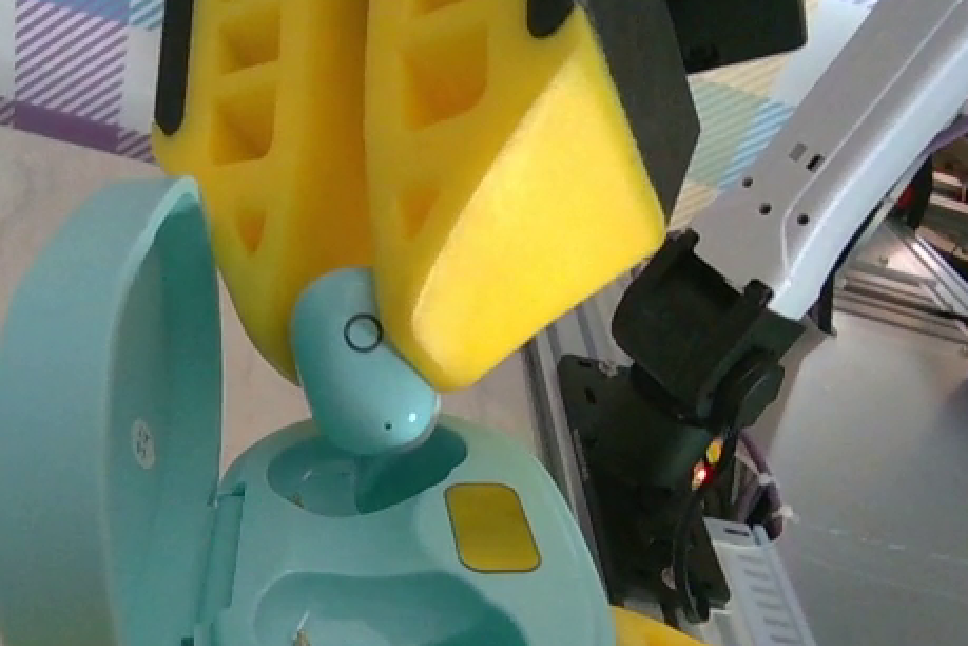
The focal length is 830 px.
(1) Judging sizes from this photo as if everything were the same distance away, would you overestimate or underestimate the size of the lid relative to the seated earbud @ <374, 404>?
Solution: overestimate
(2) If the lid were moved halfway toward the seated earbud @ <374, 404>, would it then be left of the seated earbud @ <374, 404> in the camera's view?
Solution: yes
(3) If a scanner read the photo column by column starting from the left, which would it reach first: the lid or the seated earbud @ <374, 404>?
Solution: the lid
